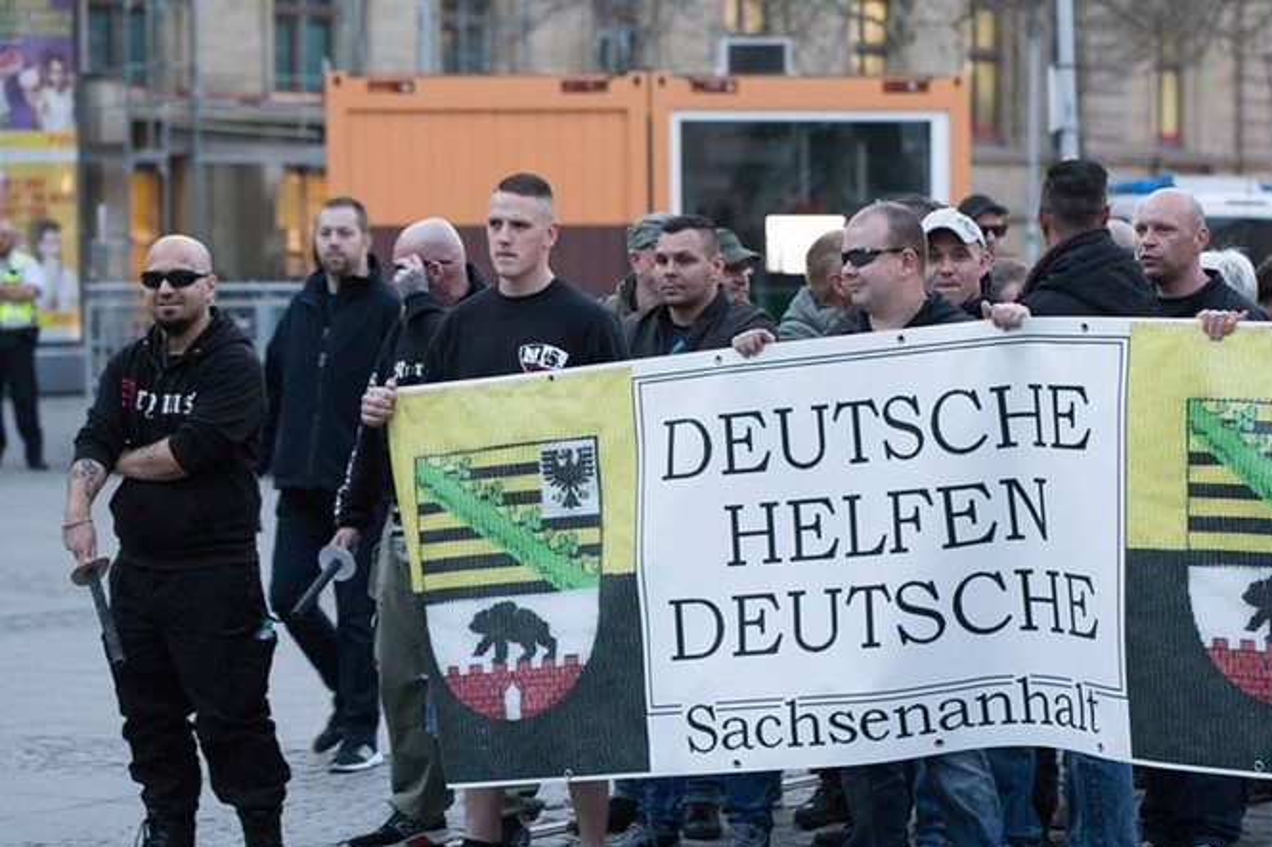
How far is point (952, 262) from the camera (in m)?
17.577
